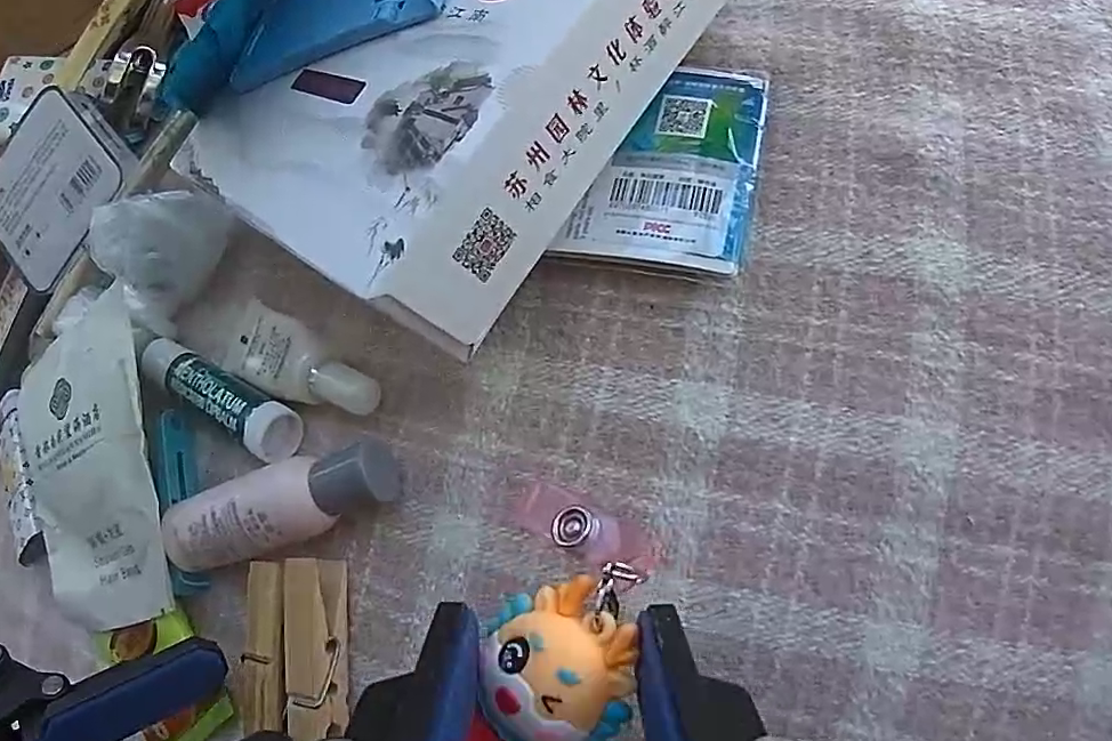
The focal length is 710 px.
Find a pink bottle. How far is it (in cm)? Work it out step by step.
Pixel: (276, 506)
Opposite edges: (266, 467), (296, 543)
Size in pixels = √((296 − 266)² + (543 − 467)²) = 82 px
Physical size ≈ 1.9 cm
Distance from the camera = focal length × physical size / size in pixels = 710 × 1.9 / 82 = 16.5 cm
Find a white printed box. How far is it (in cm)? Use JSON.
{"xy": [422, 161], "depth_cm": 12.5}
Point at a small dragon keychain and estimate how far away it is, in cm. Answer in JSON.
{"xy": [555, 666], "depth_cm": 11.8}
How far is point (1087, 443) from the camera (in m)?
0.111
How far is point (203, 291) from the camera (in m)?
0.209
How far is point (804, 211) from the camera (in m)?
0.143
